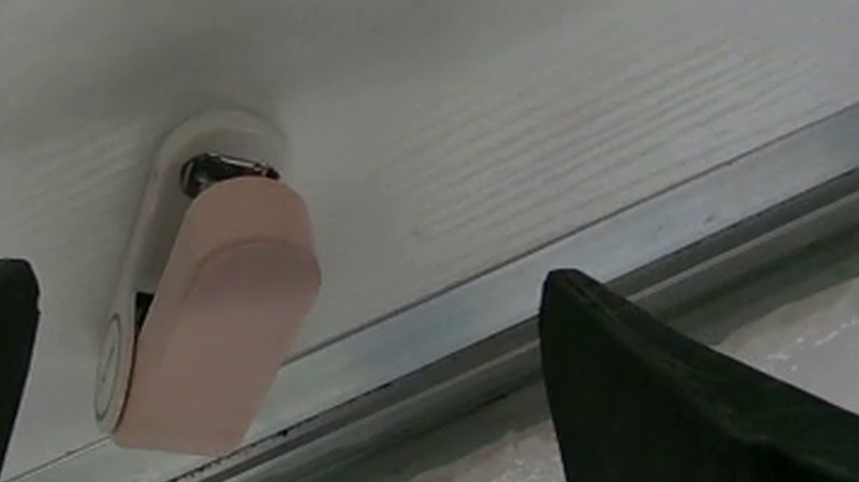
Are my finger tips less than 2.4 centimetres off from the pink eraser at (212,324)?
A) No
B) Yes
B
